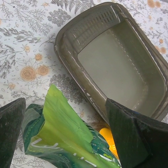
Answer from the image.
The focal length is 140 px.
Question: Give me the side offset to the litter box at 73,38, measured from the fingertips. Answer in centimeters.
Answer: right 1.5

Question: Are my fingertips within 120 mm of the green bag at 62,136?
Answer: Yes

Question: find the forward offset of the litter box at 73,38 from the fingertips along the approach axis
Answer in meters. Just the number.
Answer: 0.215

